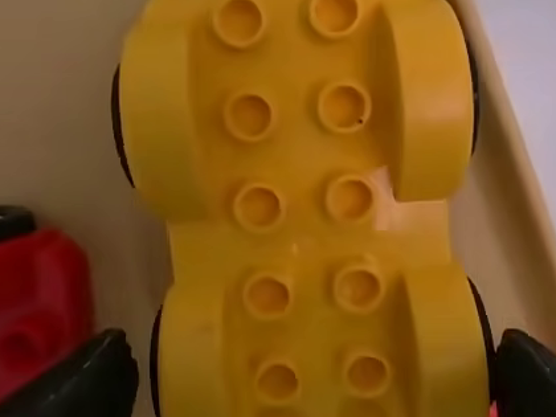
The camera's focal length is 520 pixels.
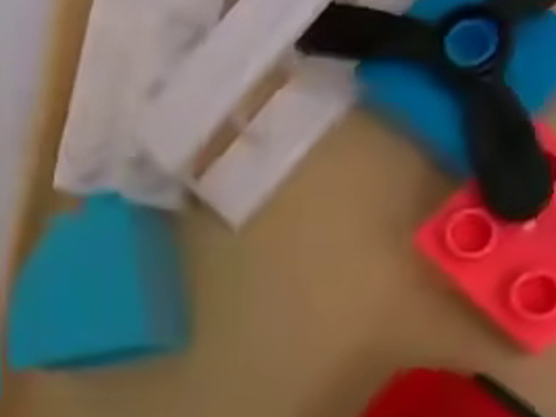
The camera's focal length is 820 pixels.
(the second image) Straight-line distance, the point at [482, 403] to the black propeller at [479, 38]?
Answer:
0.07 meters
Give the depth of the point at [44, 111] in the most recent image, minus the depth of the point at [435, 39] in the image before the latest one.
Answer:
0.13 meters
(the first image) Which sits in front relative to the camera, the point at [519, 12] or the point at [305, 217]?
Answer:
the point at [305, 217]
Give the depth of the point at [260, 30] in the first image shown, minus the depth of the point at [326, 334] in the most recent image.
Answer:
-0.11 meters
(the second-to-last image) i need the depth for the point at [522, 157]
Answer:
0.11 meters
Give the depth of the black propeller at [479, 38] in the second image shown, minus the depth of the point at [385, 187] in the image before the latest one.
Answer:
0.09 meters
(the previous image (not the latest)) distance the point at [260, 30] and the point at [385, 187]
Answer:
0.03 meters
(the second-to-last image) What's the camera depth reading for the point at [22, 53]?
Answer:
0.11 meters
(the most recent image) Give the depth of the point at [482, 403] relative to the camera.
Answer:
0.15 meters
